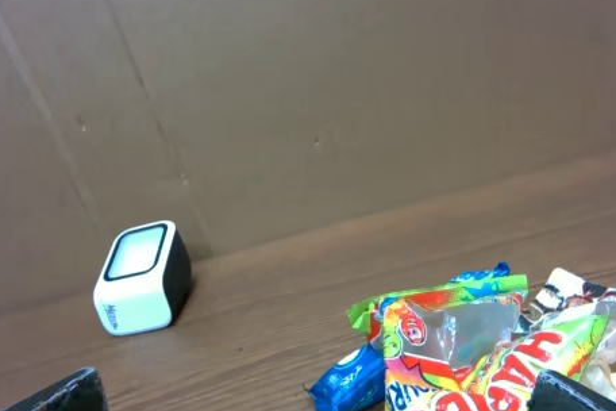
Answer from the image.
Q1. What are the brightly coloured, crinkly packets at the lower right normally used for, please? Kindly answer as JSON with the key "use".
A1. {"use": "packaging sweets or snacks"}

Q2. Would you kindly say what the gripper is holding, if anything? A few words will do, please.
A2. Nothing, it looks empty.

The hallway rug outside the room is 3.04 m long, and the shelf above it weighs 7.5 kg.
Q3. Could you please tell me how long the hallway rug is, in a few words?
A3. 3.04 m long.

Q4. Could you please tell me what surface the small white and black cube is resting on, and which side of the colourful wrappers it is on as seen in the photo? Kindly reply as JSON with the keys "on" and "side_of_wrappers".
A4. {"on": "brown surface", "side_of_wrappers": "left"}

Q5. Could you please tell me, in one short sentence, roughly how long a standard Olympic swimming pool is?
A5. A standard Olympic swimming pool is 50 metres long.

Q6. Robot, how far are your fingertips from the spot at x=350, y=380? Reply in plain English.
A6. The distance from the fingertips to the spot at x=350, y=380 is 22.1 cm.

